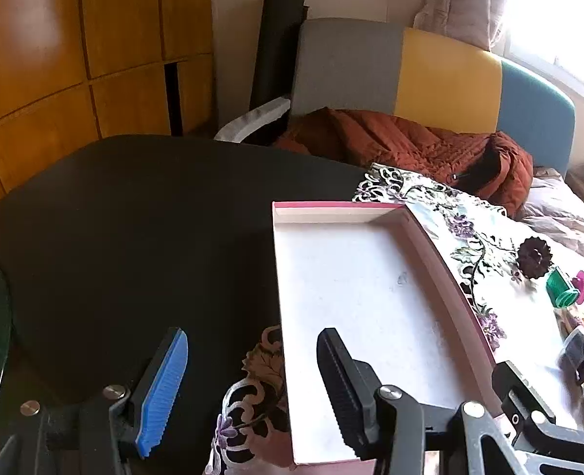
camera to the surface at (183, 392) distance pls
(in millimeters) 205 mm
How far into the scene is the surface at (333, 169), counting from the camera, in millimeters? 531 mm
Tell which is farther away: the surface at (259, 70) or the surface at (61, 126). the surface at (259, 70)
Calculate the distance from the surface at (311, 194) to the surface at (238, 68). (in millimeters) 1177 mm
Can you estimate how far the surface at (214, 308) is from the surface at (333, 169), in millimeters? 353 mm
Which is further into the scene, the surface at (214, 308) or the surface at (311, 194)? the surface at (311, 194)
camera to the surface at (238, 68) distance pls
(in millimeters) 1299 mm
How far off is the surface at (183, 392) from the surface at (259, 70), in millimeters? 1195 mm
